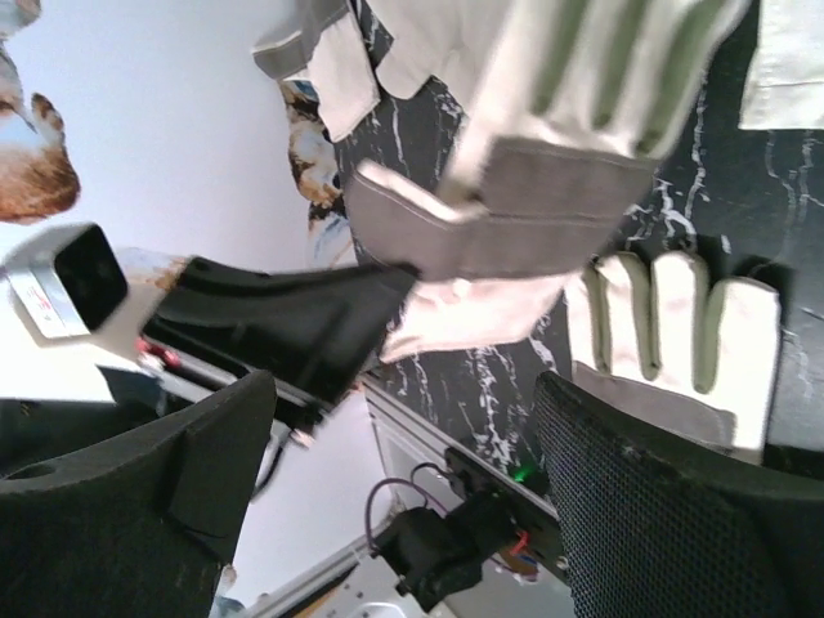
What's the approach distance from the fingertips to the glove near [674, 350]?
~10.5 centimeters.
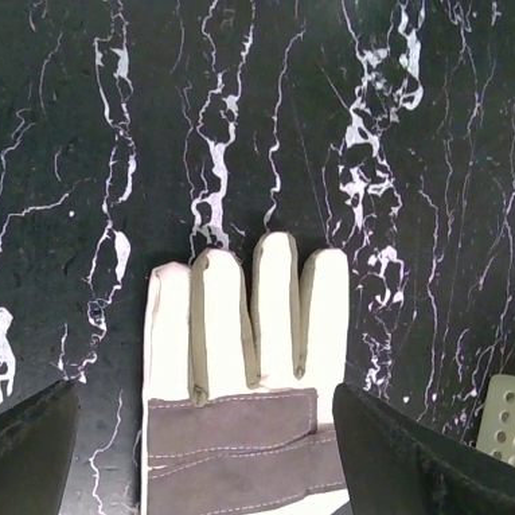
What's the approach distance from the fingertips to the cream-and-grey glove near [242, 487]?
~4.9 centimeters.
